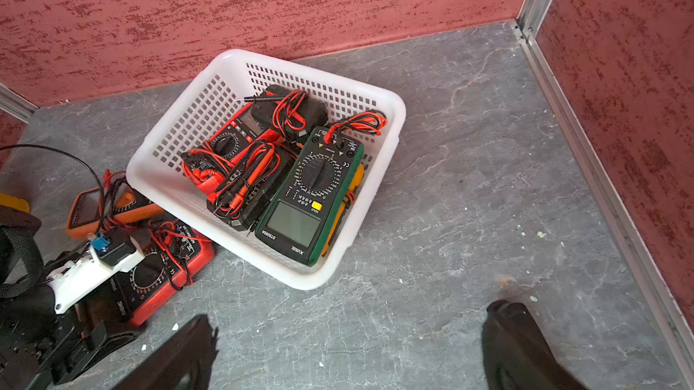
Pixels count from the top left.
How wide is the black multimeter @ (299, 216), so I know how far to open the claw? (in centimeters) 8.1
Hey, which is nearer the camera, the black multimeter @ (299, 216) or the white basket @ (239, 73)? black multimeter
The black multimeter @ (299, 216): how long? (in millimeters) 161
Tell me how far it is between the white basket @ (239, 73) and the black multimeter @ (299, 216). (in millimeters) 293
